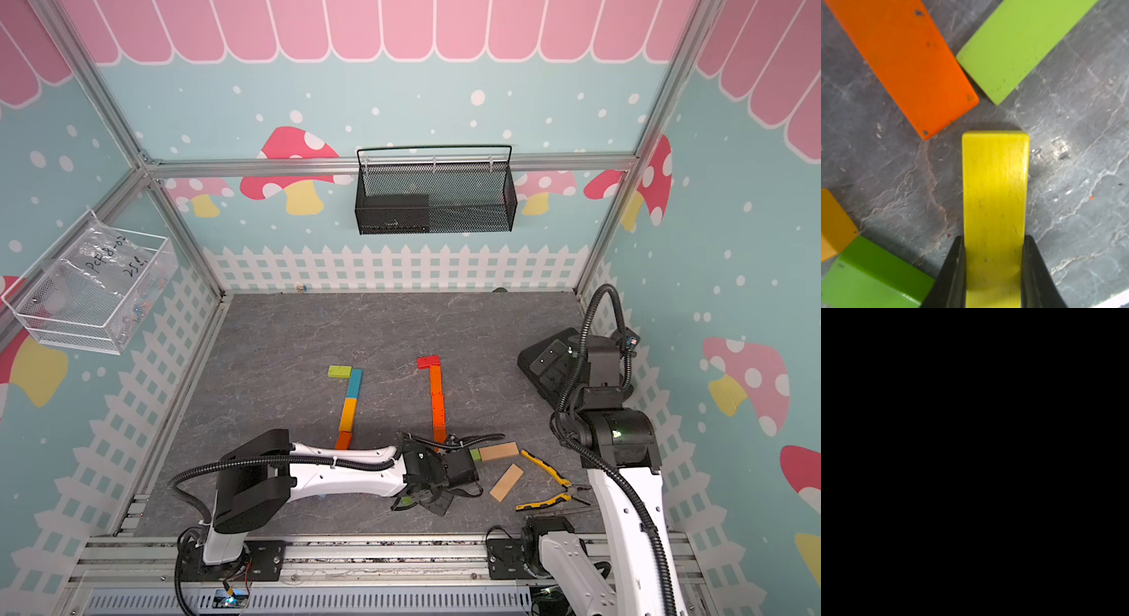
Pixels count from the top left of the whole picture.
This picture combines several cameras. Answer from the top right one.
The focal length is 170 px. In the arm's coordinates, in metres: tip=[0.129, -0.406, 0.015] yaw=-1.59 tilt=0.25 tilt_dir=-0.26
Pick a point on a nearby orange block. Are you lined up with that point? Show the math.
Nearby orange block: pixel (903, 60)
Spot straight below the gripper: (992, 246)
Gap right in the picture: about -0.033 m
Gap up in the picture: about 0.086 m
Picture right, in the arm's axes = (cos(yaw), sin(yaw)) = (cos(-1.59), sin(-1.59)) = (-0.019, -1.000)
Picture up, in the arm's axes = (-sin(yaw), cos(yaw)) = (1.000, -0.019)
Move = gap right * picture right + gap up * picture up = -0.033 * (-0.019, -1.000) + 0.086 * (1.000, -0.019) = (0.087, 0.031) m
New position = tip + move = (0.129, -0.406) + (0.087, 0.031) = (0.216, -0.375) m
Length of the move = sqrt(0.087^2 + 0.031^2) = 0.092 m
Lined up (within 0.02 m)? 0.092 >= 0.02, so no
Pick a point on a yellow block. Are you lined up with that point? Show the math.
Yellow block: pixel (994, 181)
Spot straight below the gripper: (992, 246)
Gap right in the picture: about 0.001 m
Gap up in the picture: about 0.041 m
Picture right, in the arm's axes = (cos(yaw), sin(yaw)) = (cos(-1.59), sin(-1.59)) = (-0.019, -1.000)
Picture up, in the arm's axes = (-sin(yaw), cos(yaw)) = (1.000, -0.019)
Move = gap right * picture right + gap up * picture up = 0.001 * (-0.019, -1.000) + 0.041 * (1.000, -0.019) = (0.041, -0.002) m
New position = tip + move = (0.129, -0.406) + (0.041, -0.002) = (0.170, -0.408) m
Length of the move = sqrt(0.041^2 + (-0.002)^2) = 0.041 m
Lined up (within 0.02 m)? 0.041 >= 0.02, so no
